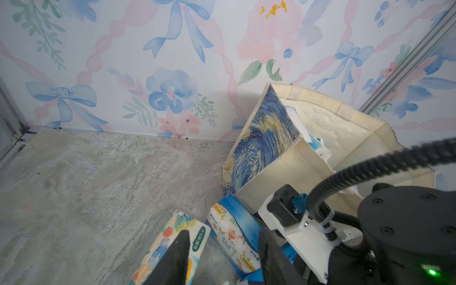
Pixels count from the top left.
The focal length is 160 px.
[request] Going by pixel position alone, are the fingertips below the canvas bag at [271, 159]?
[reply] Yes.
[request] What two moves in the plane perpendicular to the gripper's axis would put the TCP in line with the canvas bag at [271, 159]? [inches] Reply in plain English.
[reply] It's 3.4 inches right and 2.7 inches down.
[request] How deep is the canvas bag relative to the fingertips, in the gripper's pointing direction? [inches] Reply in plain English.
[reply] Still 7.6 inches.
